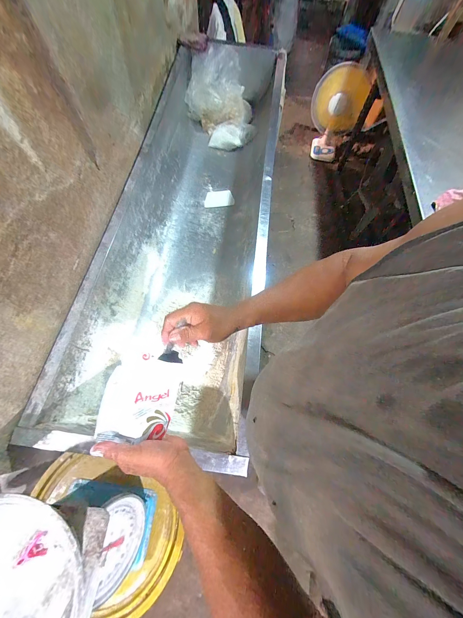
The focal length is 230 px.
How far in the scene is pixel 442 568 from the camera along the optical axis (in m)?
0.12

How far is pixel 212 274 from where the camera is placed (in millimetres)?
1050

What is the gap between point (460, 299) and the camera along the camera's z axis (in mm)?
164

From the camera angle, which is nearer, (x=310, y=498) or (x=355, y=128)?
(x=310, y=498)

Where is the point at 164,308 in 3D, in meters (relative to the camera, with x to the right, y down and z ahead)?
(-0.272, -0.001, 0.943)

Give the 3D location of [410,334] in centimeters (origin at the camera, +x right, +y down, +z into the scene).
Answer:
(13.9, 2.0, 18.1)

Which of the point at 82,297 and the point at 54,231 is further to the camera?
the point at 82,297

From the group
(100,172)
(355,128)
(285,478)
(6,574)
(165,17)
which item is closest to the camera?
(285,478)

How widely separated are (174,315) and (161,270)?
2.244 feet

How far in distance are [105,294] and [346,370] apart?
73.4 cm

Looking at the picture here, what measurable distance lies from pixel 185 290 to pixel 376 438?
902 millimetres

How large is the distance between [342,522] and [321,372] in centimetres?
12.6

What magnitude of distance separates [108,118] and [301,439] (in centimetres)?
101.7

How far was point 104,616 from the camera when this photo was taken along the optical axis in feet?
1.90

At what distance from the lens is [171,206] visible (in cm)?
110.4

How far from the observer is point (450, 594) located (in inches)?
4.37

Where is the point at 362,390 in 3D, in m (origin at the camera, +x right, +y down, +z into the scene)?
(0.115, 0.072, 0.204)

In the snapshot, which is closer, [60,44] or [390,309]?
[390,309]

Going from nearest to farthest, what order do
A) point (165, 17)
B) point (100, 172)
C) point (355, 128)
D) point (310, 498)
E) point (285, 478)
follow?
point (310, 498) → point (285, 478) → point (100, 172) → point (165, 17) → point (355, 128)

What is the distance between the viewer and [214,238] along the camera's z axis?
1109mm

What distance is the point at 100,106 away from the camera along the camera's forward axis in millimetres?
697

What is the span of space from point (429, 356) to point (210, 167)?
1470mm

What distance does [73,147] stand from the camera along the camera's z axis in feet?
1.98
